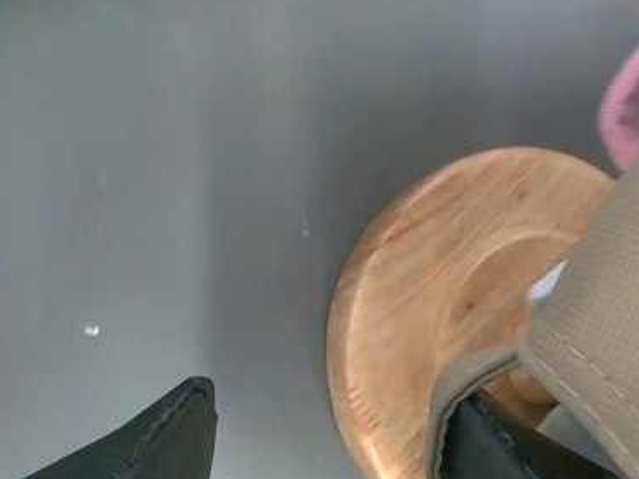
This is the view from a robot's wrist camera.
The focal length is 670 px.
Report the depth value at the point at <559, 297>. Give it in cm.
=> About 11.1cm.
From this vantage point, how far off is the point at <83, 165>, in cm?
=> About 21.8cm.
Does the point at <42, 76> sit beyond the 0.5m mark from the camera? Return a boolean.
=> False
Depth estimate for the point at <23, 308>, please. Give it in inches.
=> About 8.2in.
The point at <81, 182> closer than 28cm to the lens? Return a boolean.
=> True
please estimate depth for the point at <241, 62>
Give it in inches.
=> About 9.4in.
